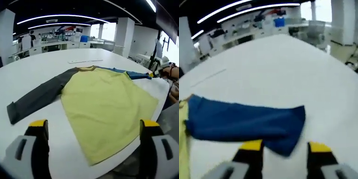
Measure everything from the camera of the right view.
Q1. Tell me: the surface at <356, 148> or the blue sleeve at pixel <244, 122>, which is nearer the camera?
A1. The surface at <356, 148>

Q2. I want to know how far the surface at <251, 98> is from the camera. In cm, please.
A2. 20.8 cm

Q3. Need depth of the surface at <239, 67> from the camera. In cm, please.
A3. 38.5 cm

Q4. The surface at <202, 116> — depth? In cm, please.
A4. 21.7 cm

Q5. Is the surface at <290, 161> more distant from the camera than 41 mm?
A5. Yes

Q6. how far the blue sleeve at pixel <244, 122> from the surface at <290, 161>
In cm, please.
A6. 10.2 cm

